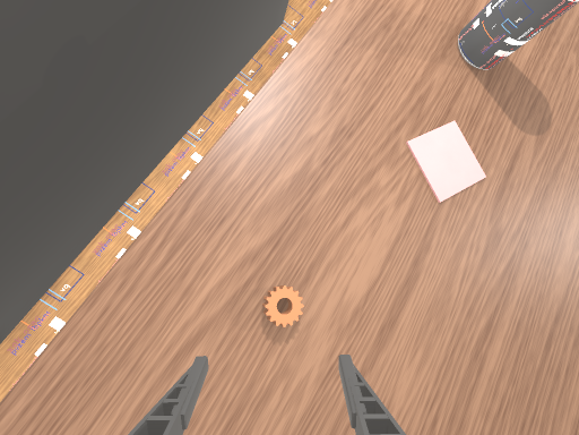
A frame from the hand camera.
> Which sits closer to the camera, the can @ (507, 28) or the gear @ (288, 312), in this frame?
The gear is closer.
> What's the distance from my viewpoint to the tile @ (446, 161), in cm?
The depth is 35.1 centimeters.
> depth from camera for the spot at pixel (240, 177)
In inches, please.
Roughly 11.4 inches.
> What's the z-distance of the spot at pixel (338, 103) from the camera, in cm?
It's about 33.4 centimeters away.
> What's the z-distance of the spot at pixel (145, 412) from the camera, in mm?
Around 233 millimeters.
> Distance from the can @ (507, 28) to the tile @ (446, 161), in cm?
Roughly 16.2 centimeters.
